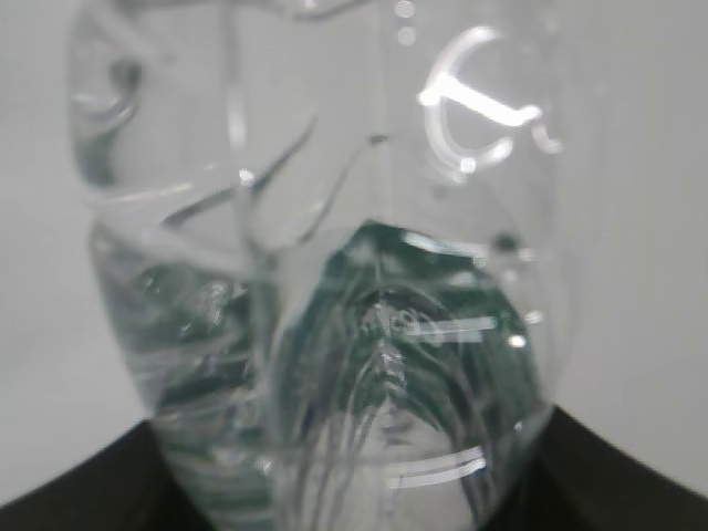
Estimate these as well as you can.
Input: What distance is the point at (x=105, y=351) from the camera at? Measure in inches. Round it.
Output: 11
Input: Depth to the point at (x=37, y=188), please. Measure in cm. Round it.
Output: 23
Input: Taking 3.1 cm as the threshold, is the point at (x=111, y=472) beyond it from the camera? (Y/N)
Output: Y
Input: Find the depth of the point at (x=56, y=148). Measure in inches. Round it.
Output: 9
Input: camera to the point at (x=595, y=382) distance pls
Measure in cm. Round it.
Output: 32
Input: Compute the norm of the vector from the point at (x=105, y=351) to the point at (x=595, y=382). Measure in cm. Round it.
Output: 27
